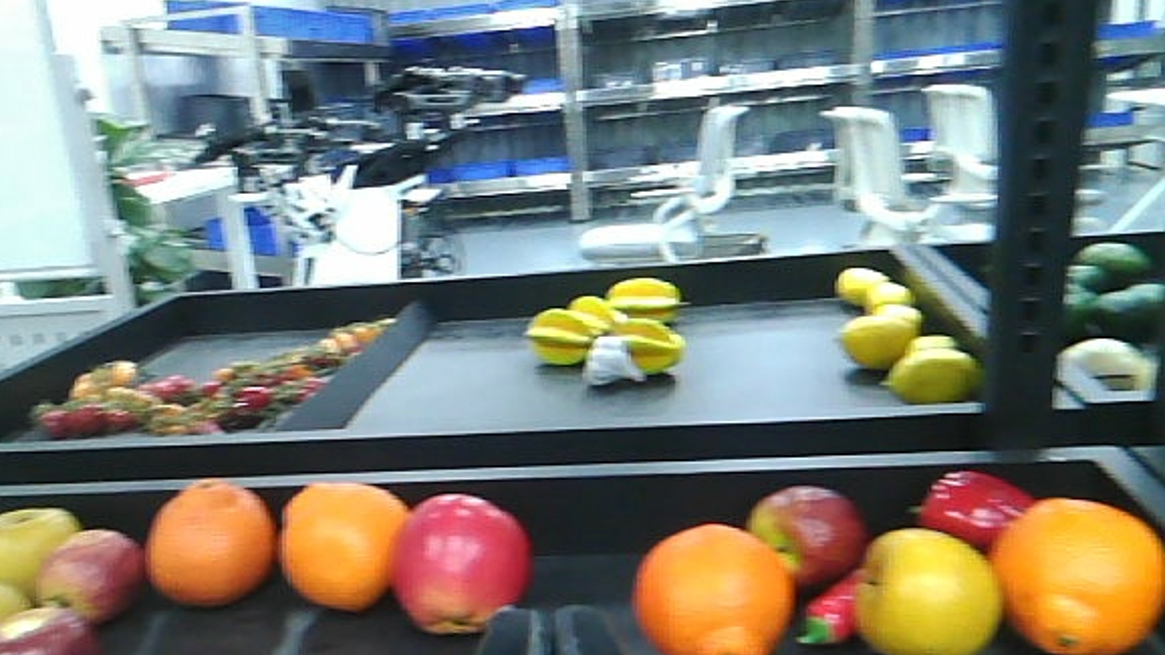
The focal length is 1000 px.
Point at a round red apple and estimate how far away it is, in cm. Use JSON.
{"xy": [454, 559], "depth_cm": 65.5}
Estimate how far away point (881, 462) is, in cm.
75.2
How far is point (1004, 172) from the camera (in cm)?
70.1
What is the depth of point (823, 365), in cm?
121.1
